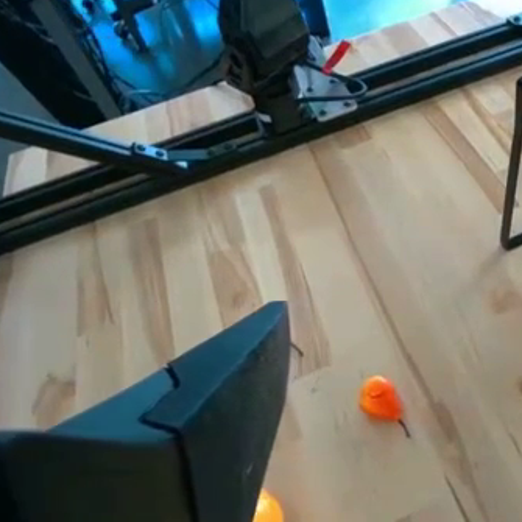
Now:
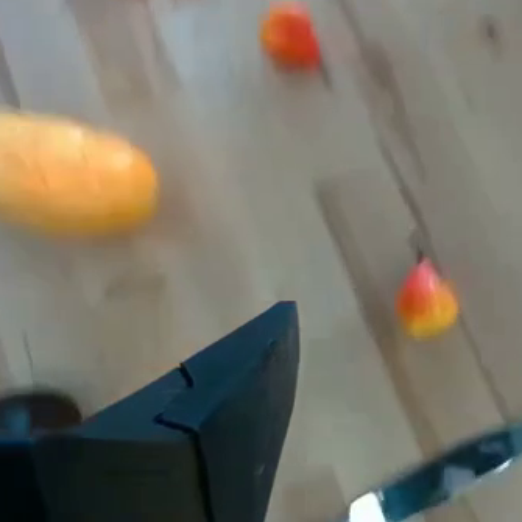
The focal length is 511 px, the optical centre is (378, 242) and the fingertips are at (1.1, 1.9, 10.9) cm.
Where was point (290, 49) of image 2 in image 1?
[380, 409]
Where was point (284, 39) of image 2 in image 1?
[376, 402]
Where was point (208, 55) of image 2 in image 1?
[321, 413]
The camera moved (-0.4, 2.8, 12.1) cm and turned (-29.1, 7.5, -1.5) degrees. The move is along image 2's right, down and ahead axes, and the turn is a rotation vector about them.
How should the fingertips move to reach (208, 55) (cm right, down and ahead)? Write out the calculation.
In image 1: (321, 413)
Lens distortion: small
With the camera's turn undone = (321, 413) rotated by (29.1, -7.5, 1.5) degrees = (253, 144)
Parallax in y = 144 - 55 = 89 px
Pixels from centre = 144 - 242 = -98 px
Depth = (focal length * move down - pixels from centre * move ahead) / parallax = (511 * 2.8 - (-98) * 12.1) / 89 = (1430.8 - (-1185.8)) / 89 = 2616.6 / 89 = 29.4 cm
Right of the camera = (x - centre x) * depth / focal length = (208 - 378) * 29.4 / 511 = -9.8 cm
Down from the camera = (y - centre y) * depth / focal length = (55 - 242) * 29.4 / 511 = -10.8 cm
From the fingertips = (right, down, depth) - fingertips = (-9.8, -10.8, 29.4) - (1.1, 1.9, 10.9) = (-10.9, -12.7, 18.5) cm
Between the fingers? no
